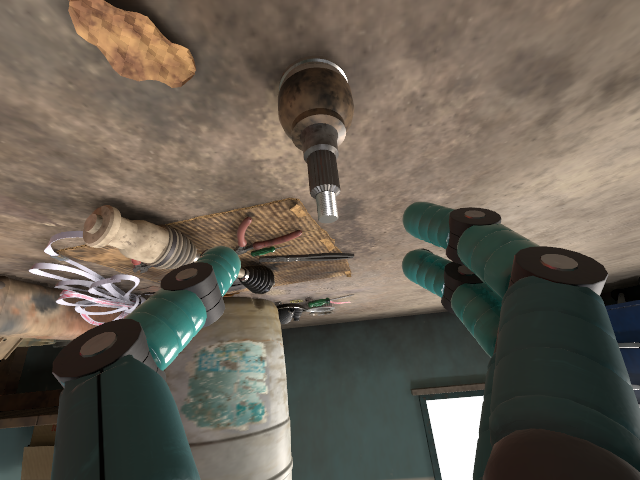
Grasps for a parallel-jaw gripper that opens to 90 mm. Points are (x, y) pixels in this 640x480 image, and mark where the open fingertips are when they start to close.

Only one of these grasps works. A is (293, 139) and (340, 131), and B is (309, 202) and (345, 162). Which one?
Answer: B

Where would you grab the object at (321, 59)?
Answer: [[298, 185], [349, 178]]

